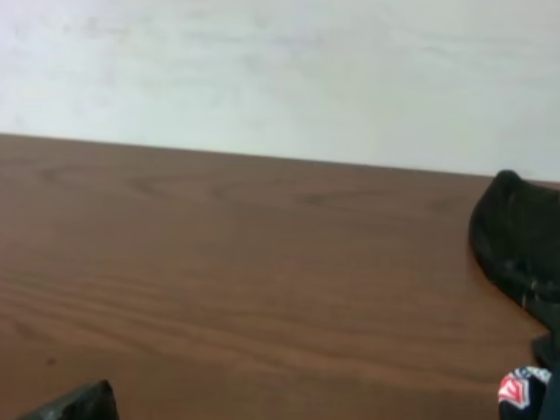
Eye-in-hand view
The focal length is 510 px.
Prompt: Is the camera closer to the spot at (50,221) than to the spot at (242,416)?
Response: nope

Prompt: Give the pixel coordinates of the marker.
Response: I'd need a view that shows the marker, and this one doesn't.

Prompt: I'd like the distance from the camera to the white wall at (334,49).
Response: about 561 mm

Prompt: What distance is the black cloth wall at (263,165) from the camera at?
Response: I can't see the black cloth wall here.

